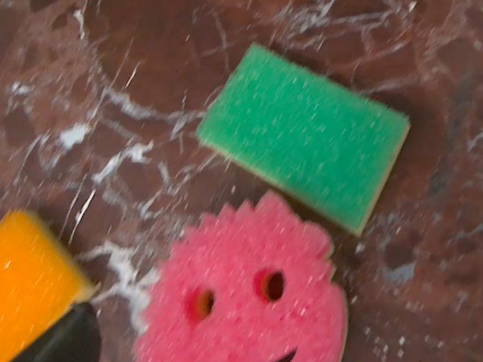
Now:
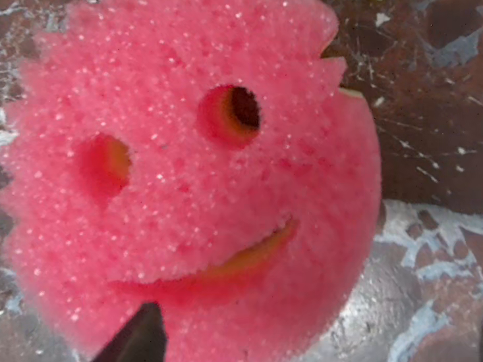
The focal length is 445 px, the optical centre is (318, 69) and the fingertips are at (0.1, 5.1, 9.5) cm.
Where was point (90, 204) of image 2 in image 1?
[187, 323]
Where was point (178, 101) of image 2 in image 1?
[245, 271]
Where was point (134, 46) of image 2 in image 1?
[229, 239]
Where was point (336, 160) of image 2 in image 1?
[319, 315]
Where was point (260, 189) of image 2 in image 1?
[278, 327]
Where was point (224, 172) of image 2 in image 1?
[261, 314]
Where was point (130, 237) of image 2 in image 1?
[204, 347]
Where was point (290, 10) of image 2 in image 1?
[307, 230]
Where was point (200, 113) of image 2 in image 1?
[254, 279]
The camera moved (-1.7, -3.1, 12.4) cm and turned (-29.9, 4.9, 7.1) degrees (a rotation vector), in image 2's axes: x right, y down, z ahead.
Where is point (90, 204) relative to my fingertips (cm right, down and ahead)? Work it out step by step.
Match in image 1: (187, 323)
Lens distortion: small, but non-square pixels can throw off triangulation
Depth by eye ≈ 11.7 cm
Right of the camera ≈ -6.0 cm
Down from the camera ≈ 3.3 cm
From the fingertips = (right, down, depth) - fingertips = (-6.0, 3.3, 11.7) - (0.1, 5.1, 9.5) = (-6.1, -1.8, 2.2) cm
Between the fingers? no
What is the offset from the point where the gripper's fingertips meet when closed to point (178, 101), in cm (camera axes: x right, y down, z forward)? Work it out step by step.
Match in image 1: (245, 271)
Lens distortion: small, but non-square pixels can throw off triangulation
Depth by eye ≈ 11.4 cm
Right of the camera = (x - centre x) · depth / focal length = (178 - 318) · 11.4 / 445 = -3.6 cm
Down from the camera = (y - centre y) · depth / focal length = (101 - 69) · 11.4 / 445 = 0.8 cm
From the fingertips = (right, down, depth) - fingertips = (-3.6, 0.8, 11.4) - (0.1, 5.1, 9.5) = (-3.7, -4.3, 1.9) cm
Between the fingers? no
